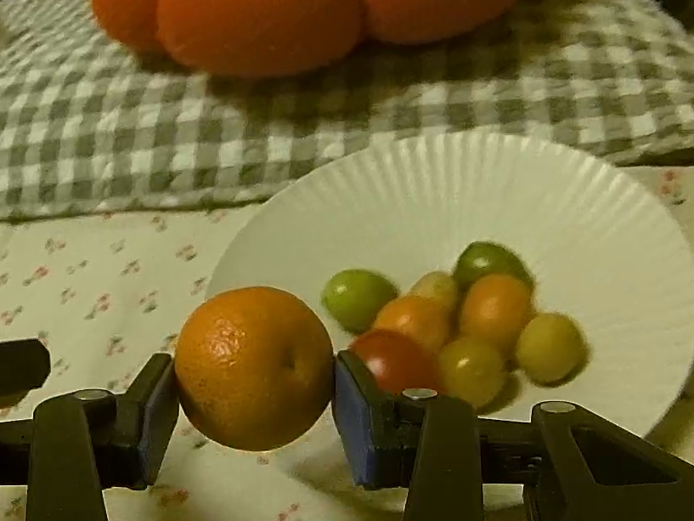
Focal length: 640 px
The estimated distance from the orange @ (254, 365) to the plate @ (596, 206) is 21.6 cm.
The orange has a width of 3.3 cm.
